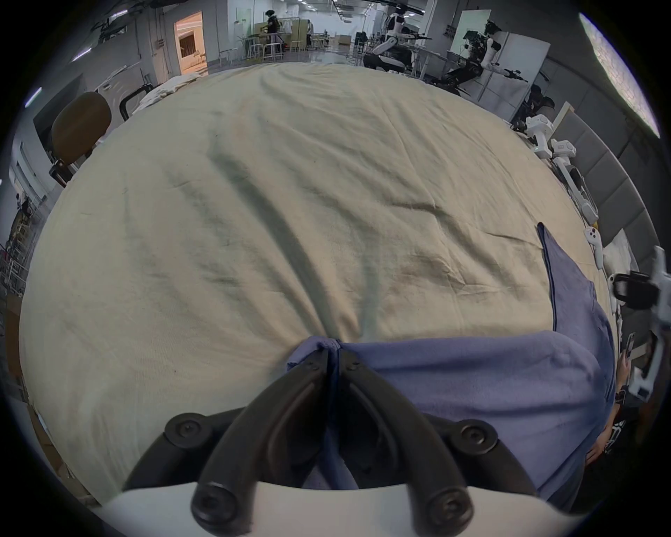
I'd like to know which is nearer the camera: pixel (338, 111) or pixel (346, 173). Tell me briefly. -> Pixel (346, 173), by the look of it.
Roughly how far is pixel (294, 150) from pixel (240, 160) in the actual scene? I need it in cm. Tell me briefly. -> 5.0 centimetres
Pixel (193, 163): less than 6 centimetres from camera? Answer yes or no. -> No.
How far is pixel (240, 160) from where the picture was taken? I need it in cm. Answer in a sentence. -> Its depth is about 14.6 centimetres.
